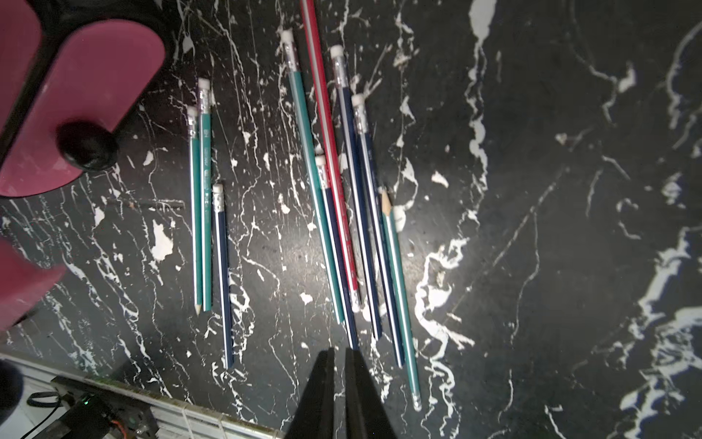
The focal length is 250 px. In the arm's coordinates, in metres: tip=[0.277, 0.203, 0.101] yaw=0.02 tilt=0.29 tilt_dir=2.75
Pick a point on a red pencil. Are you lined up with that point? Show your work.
Red pencil: pixel (349, 266)
Spot straight below the gripper: (374, 258)
Error right in the picture ≈ -0.017 m
Error up in the picture ≈ -0.008 m
Picture right, in the arm's axes = (cos(yaw), sin(yaw)) = (cos(0.02), sin(0.02)) = (1.000, 0.020)
Picture up, in the arm's axes = (-sin(yaw), cos(yaw)) = (-0.020, 1.000)
Move = error right × picture right + error up × picture up = -0.017 × (1.000, 0.020) + (-0.008) × (-0.020, 1.000) = (-0.017, -0.008) m
Target = tip + move = (0.277, 0.203) + (-0.017, -0.008) = (0.260, 0.195) m
Length of the move = √((-0.017)² + (-0.008)²) = 0.019 m
Lined up (within 0.02 m)? 0.019 < 0.02, so yes
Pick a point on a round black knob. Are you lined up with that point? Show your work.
Round black knob: pixel (89, 147)
Spot straight below the gripper: (374, 258)
Error right in the picture ≈ -0.189 m
Error up in the picture ≈ 0.068 m
Picture right, in the arm's axes = (cos(yaw), sin(yaw)) = (cos(0.02), sin(0.02)) = (1.000, 0.020)
Picture up, in the arm's axes = (-sin(yaw), cos(yaw)) = (-0.020, 1.000)
Move = error right × picture right + error up × picture up = -0.189 × (1.000, 0.020) + 0.068 × (-0.020, 1.000) = (-0.190, 0.064) m
Target = tip + move = (0.277, 0.203) + (-0.190, 0.064) = (0.087, 0.267) m
Length of the move = √((-0.190)² + 0.064²) = 0.200 m
Lined up (within 0.02 m)? 0.200 ≥ 0.02, so no
